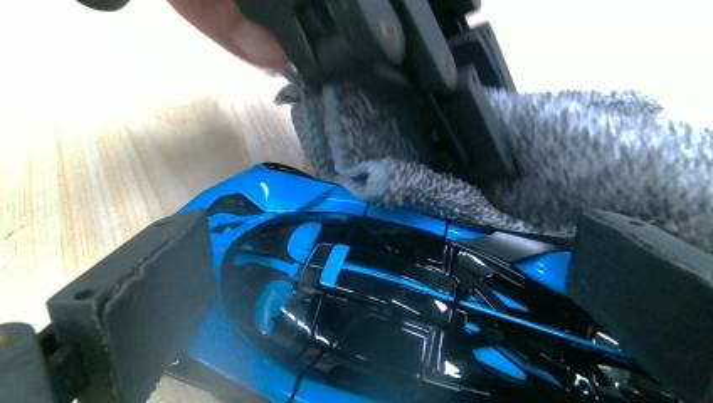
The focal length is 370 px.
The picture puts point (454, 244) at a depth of 9.7 cm.
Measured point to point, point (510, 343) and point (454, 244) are 2.7 cm apart.
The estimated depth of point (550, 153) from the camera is 9.9 cm.
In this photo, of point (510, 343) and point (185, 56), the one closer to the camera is point (510, 343).
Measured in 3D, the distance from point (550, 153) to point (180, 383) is 11.5 cm.
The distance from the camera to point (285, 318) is 8.5 cm.
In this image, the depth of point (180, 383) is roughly 9.4 cm.
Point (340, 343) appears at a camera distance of 8.2 cm.
